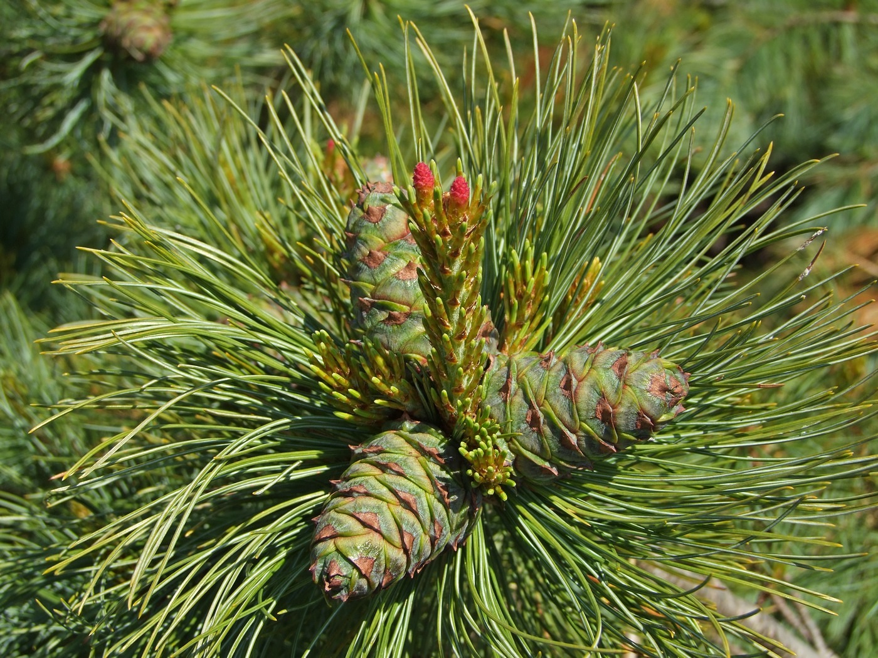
Does the green pine cone at [581, 405] surpass 10 cm in width? Yes or no? No
I need the length of the green pine cone at [581, 405]. About 8.8 cm
